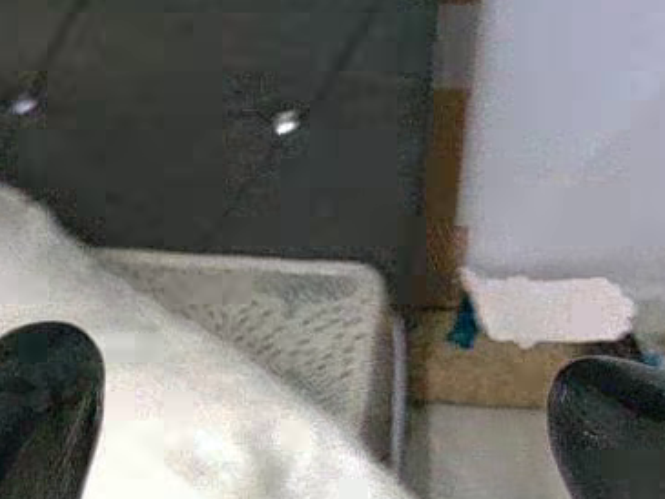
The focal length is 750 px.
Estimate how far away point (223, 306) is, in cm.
75.2
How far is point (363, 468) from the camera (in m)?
0.449
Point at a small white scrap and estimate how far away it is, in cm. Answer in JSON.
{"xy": [521, 310], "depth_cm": 116.0}
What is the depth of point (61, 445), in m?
0.085
